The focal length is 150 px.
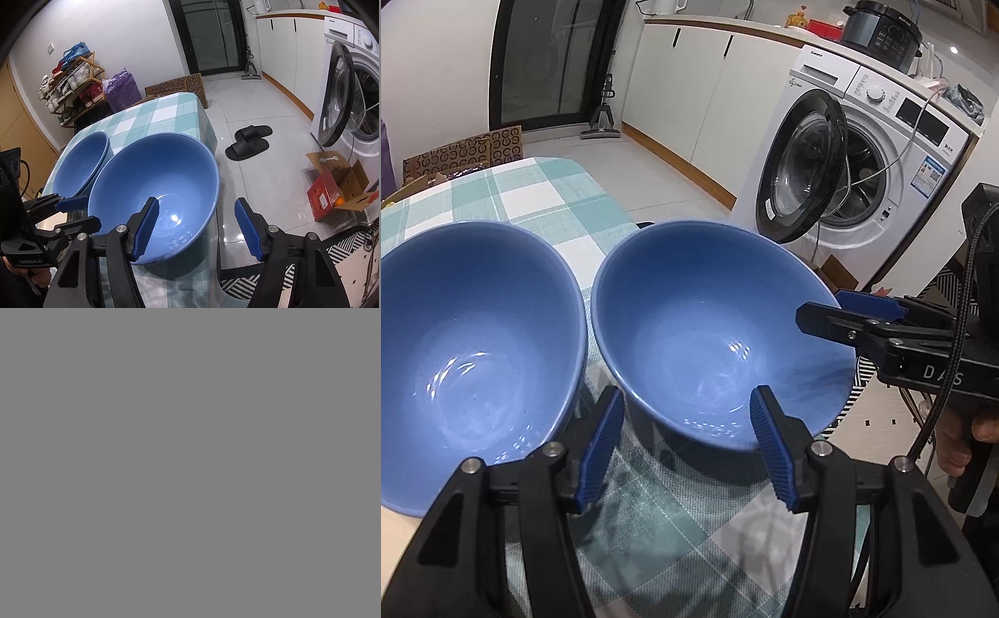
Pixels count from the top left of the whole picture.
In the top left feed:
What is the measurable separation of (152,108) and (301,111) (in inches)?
47.85

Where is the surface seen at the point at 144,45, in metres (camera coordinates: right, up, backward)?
(-0.407, 0.929, -0.799)

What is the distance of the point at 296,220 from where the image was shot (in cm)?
51.9

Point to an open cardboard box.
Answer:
(336, 184)

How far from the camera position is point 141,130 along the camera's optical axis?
1.281 feet

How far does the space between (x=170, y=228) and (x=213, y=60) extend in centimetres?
190.4

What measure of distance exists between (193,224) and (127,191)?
114mm

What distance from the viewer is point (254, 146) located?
31.71 inches

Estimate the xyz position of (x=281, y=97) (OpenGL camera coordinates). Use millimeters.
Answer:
(849, 660, -1151)

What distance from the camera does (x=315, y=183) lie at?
490 millimetres

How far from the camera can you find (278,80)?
3.923ft

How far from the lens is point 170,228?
180 mm

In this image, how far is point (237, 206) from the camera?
0.359 ft

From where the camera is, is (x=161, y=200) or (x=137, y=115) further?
(x=137, y=115)

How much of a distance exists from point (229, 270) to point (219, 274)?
1.72 inches

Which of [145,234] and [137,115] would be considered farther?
[137,115]

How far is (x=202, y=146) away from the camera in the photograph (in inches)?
6.73

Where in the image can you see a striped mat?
(245, 285)

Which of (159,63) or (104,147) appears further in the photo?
(159,63)
